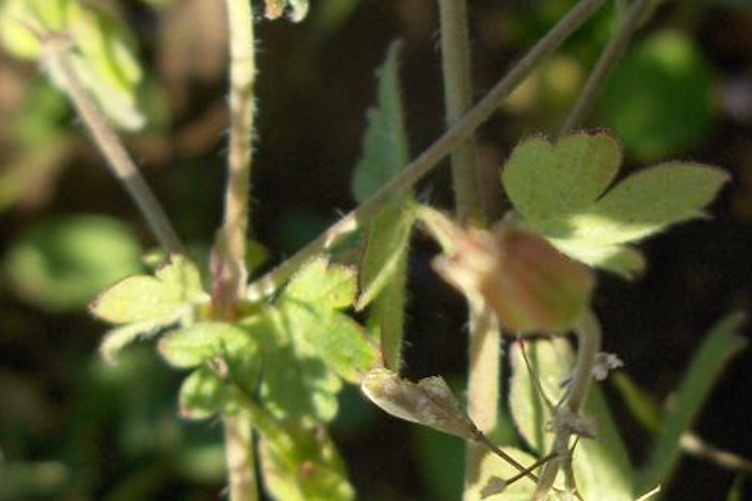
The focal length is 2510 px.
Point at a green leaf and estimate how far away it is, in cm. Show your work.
Location: (595, 208)
Endpoints: (503, 184), (704, 208)
Span in the image = sqrt((704 - 503)**2 + (208 - 184)**2) = 202 px
Actual span ~ 1.3 cm
Distance from the camera = focal length * actual span / span in the image = 2510 * 1.3 / 202 = 16.2 cm
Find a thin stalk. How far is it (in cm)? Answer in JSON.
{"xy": [482, 322], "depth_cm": 17.1}
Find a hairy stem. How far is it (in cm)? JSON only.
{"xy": [233, 291], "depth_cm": 18.1}
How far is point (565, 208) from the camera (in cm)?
16.8
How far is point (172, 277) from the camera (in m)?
0.177
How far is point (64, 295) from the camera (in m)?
0.274
